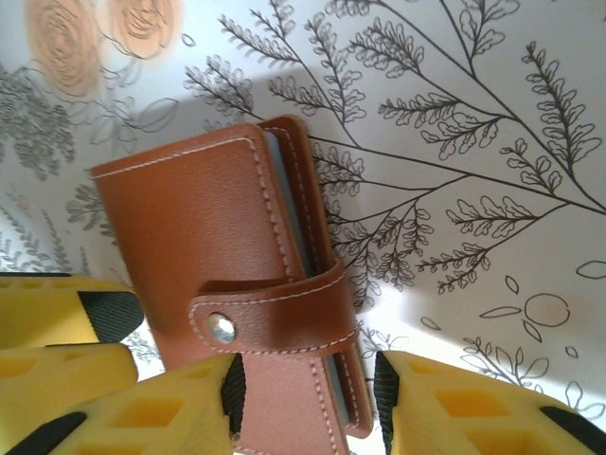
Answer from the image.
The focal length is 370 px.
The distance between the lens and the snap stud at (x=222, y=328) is 10 cm.
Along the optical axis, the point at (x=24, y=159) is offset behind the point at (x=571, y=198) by 9 cm.
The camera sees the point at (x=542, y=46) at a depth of 7 cm.
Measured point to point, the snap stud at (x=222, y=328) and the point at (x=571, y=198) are 9 cm apart.
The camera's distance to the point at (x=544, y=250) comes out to 8 cm.
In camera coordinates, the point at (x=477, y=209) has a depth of 9 cm.
